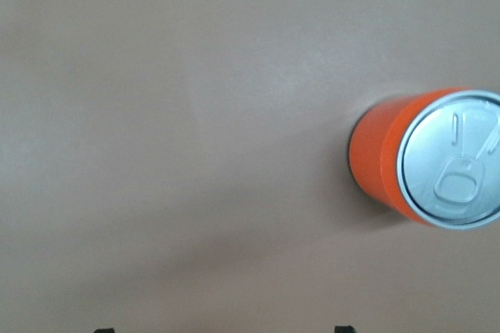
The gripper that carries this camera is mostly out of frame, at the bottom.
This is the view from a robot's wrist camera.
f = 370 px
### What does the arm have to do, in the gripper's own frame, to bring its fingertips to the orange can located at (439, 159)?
23.6 centimeters to the right, 7.3 centimeters up, 27.9 centimeters forward.

